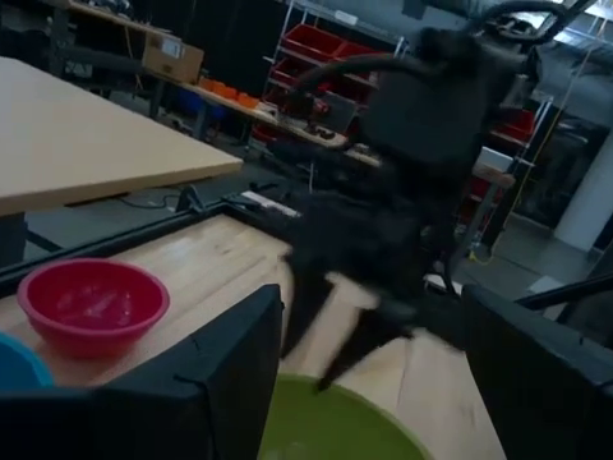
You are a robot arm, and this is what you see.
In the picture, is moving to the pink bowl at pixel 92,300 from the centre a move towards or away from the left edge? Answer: Towards
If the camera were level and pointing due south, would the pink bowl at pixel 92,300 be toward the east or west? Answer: East
